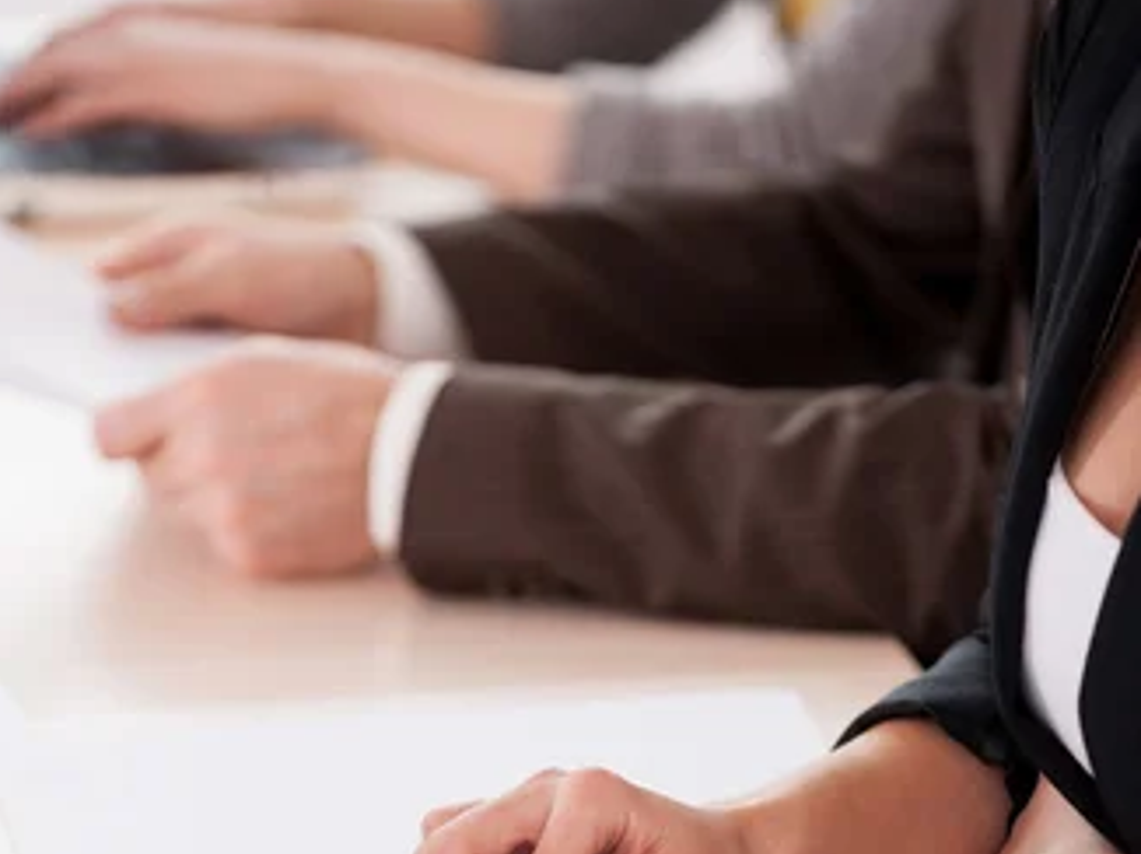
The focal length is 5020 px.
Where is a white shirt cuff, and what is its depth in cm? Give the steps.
Location: (400, 449)
Edge pixels: (379, 554), (425, 362)
Apparent size = √((425 − 379)² + (554 − 362)²) = 197 px
Actual size ≈ 7.5 cm
Depth = focal length × actual size / apparent size = 5020 × 7.5 / 197 = 191.1 cm
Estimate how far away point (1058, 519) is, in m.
1.573
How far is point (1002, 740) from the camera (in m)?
1.637
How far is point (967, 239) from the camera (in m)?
2.247
